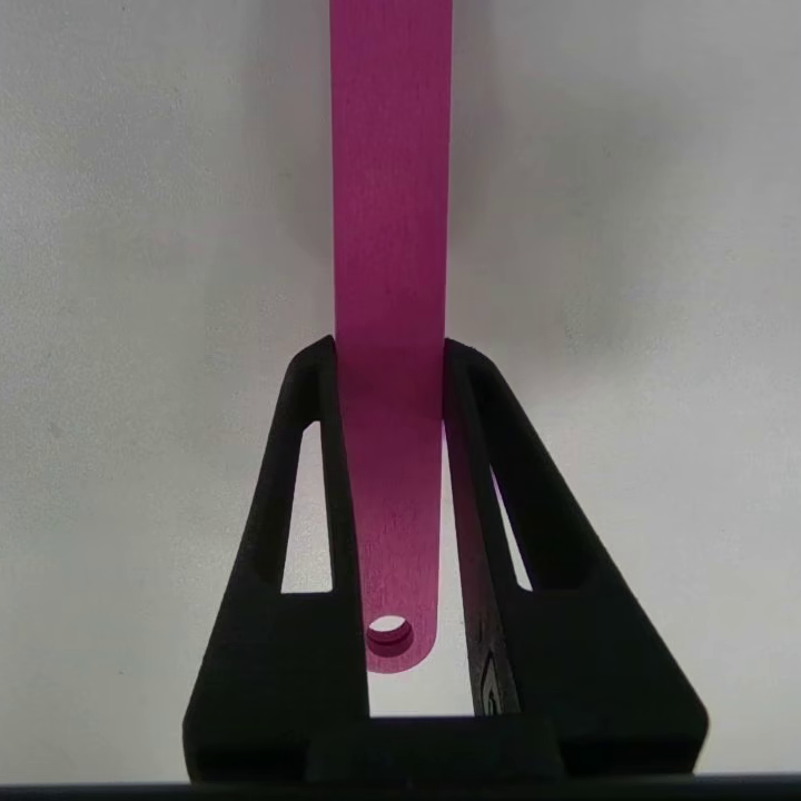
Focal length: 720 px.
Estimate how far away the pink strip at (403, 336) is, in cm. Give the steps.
Physical size: about 1.7 cm
Opposite edges: (336, 336), (443, 336)
Size in pixels = 443 - 336 = 107 px
Depth = focal length * physical size / size in pixels = 720 * 1.7 / 107 = 11.4 cm
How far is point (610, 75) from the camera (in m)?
0.12
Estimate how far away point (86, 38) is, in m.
0.11
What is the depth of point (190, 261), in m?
0.13
